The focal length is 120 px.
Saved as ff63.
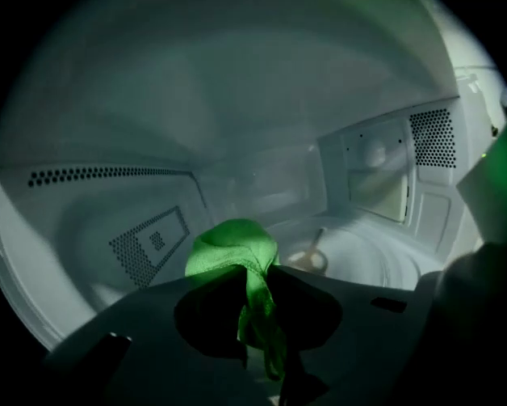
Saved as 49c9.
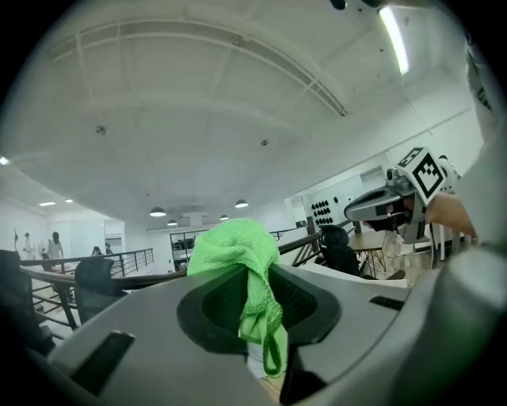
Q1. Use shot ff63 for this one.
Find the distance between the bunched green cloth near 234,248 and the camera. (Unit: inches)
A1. around 3.8 inches

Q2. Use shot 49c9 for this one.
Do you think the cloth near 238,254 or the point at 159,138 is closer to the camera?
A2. the cloth near 238,254

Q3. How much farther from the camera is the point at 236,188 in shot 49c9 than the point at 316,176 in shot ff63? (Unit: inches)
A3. 189.3 inches

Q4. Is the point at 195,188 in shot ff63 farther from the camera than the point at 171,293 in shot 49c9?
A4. yes

